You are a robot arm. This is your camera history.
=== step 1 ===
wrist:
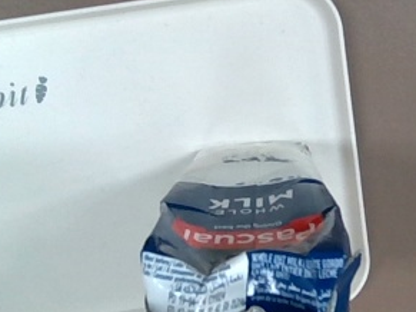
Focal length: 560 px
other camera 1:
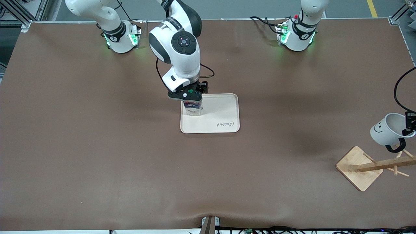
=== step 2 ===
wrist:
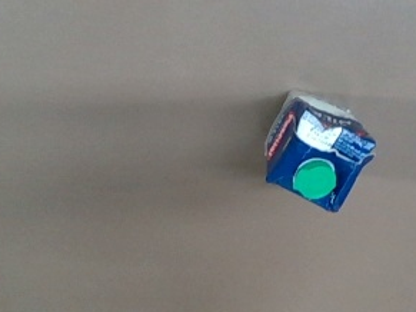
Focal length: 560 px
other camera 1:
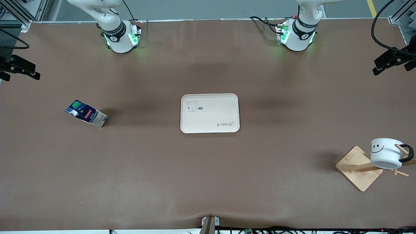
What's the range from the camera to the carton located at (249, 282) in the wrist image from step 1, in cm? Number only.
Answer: 16.3
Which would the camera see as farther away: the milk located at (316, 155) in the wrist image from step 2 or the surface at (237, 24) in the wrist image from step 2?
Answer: surface at (237, 24) in the wrist image from step 2
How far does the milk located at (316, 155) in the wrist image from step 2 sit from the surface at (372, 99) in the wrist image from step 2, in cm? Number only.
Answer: 17.2
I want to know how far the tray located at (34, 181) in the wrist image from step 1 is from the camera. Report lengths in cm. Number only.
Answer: 37.1
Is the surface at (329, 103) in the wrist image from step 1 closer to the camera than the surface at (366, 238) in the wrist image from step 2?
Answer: yes
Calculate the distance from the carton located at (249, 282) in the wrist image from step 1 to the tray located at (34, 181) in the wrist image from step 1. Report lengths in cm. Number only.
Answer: 24.2
